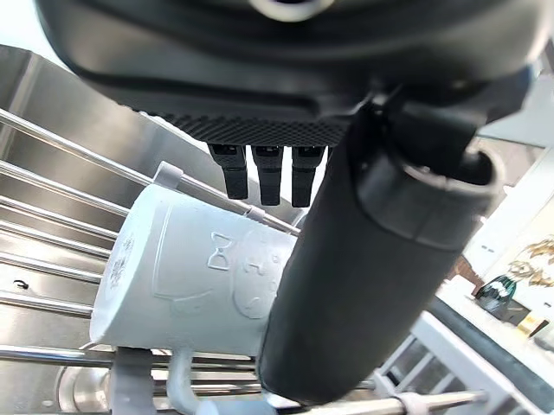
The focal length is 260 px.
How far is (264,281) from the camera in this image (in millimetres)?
119

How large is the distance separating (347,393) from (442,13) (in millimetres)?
98

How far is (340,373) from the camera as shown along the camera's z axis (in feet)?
0.249

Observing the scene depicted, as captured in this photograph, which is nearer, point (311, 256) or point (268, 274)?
point (311, 256)

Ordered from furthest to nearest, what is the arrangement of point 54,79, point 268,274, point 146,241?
1. point 54,79
2. point 268,274
3. point 146,241

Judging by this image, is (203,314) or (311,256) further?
(203,314)

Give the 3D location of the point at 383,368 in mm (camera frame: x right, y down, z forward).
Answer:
(91, 143, 241)

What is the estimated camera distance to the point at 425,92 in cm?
4.7

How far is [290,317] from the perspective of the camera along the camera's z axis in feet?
0.246

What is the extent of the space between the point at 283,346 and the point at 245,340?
0.146 feet

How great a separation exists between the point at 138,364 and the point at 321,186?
0.110 metres

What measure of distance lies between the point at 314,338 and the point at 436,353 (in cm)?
20.6

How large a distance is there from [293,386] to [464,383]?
0.191 metres

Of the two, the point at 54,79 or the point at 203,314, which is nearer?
the point at 203,314

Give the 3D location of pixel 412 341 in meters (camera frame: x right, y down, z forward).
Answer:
(0.115, 0.115, 0.235)

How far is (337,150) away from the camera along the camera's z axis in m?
0.059

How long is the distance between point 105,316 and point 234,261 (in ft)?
0.192

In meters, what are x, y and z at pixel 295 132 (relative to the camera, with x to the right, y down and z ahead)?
(0.002, -0.024, 0.073)

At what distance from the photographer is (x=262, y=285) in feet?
0.387

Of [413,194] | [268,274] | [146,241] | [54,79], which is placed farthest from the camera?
[54,79]

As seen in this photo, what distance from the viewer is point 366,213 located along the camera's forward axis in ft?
0.175

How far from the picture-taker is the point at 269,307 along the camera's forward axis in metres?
0.118

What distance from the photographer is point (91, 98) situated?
0.260m
